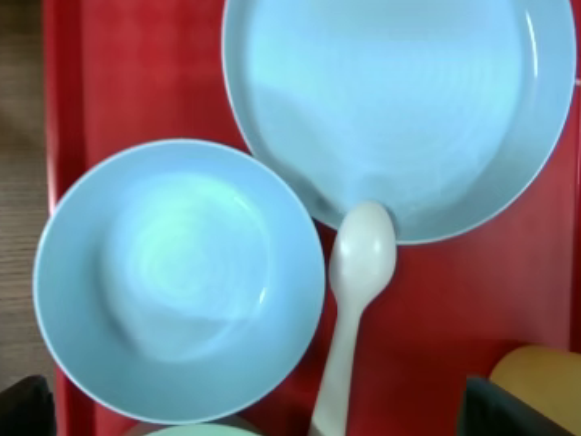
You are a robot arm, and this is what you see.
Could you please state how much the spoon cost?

The price of the spoon cannot be determined from the photo.

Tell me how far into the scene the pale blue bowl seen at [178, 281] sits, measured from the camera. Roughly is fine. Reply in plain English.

The depth at the pale blue bowl seen at [178, 281] is 10 in.

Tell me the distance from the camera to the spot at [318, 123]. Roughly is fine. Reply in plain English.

From where the picture was taken, the spot at [318, 123] is about 11 in away.

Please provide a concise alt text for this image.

Light blue dishes and a cream-coloured spoon rest on a red tray, viewed from above.

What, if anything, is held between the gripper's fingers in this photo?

Nothing is being gripped.

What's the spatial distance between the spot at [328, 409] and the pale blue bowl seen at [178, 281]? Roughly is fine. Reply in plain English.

The Euclidean distance from the spot at [328, 409] to the pale blue bowl seen at [178, 281] measures 4 in.

